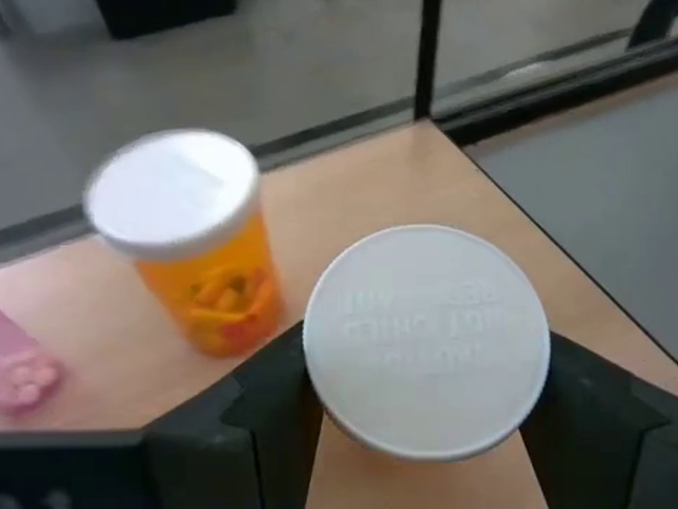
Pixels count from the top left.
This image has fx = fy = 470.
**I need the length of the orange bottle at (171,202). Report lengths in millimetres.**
It comes to about 72 millimetres.

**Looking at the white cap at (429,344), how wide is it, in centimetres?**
My estimate is 4 centimetres.

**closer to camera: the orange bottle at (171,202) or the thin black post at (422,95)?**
That's the orange bottle.

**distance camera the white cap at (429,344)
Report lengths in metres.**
I'd say 0.08 metres.

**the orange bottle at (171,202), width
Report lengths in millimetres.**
Roughly 40 millimetres.

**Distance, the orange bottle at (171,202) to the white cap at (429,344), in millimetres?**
About 80 millimetres, straight-line.

